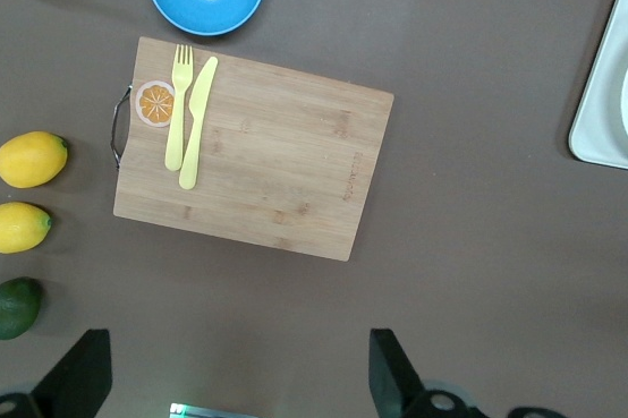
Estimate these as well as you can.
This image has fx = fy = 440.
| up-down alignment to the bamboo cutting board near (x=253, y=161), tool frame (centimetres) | up: 4.0 |
